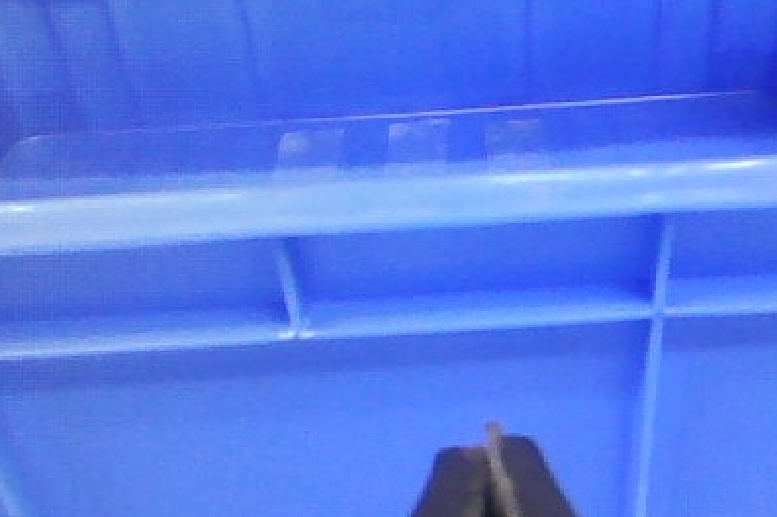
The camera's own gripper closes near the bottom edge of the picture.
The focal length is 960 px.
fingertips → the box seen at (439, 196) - 0.06 meters
